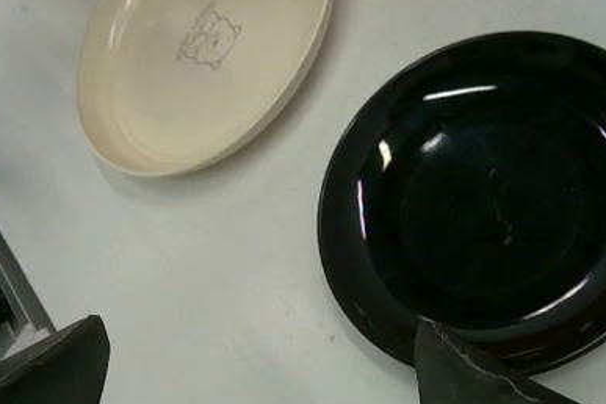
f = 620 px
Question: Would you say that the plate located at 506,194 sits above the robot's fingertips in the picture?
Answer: Yes.

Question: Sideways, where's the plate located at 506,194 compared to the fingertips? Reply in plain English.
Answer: I'd say 3.9 inches right.

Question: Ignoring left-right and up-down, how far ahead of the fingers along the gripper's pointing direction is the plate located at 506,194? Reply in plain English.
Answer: 4.2 inches in the pointing direction.

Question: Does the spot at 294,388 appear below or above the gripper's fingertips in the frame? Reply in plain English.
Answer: In the frame, the spot at 294,388 is below the gripper's fingertips.

